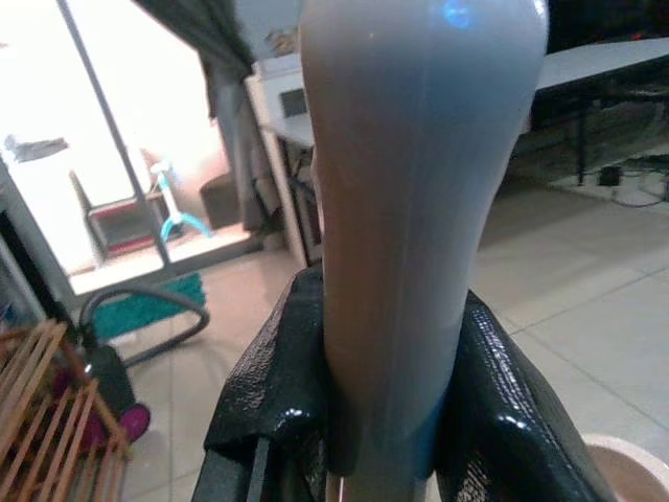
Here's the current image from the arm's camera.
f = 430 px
How far back is the spot at pixel (121, 439) relative to the spot at pixel (331, 283), as seen by the camera? No need to be exact.
Answer:
Close to 958 mm.
How far away does the spot at pixel (285, 355) sit from the point where this was shot? No need to be exact.
Answer:
About 61 mm.
Would you say the spot at pixel (297, 294) lies more than 40 mm from where the camera is?
Answer:
yep
For this image, determine the depth of the spot at pixel (304, 287). No need to be exact.
Answer:
About 73 mm from the camera.
How far from the camera would you say the spot at pixel (355, 398) is? No need to be exact.
Answer:
63 mm.
Distance, the spot at pixel (400, 460) to the spot at pixel (355, 398)? No need to be exact.
Answer:
Estimated: 13 mm.
